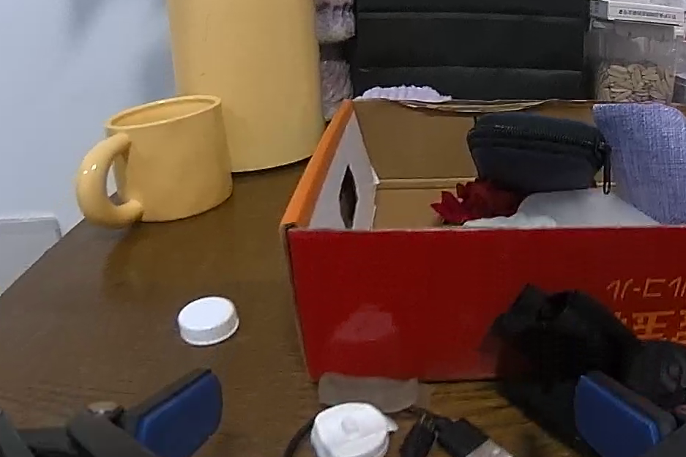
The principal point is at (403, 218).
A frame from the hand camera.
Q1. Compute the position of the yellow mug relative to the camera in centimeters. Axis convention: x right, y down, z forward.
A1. (-16.8, -6.1, 36.3)

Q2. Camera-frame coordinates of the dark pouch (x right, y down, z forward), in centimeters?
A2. (6.5, -4.6, 25.4)

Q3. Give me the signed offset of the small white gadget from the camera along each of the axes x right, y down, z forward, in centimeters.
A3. (-1.8, 6.7, 18.2)

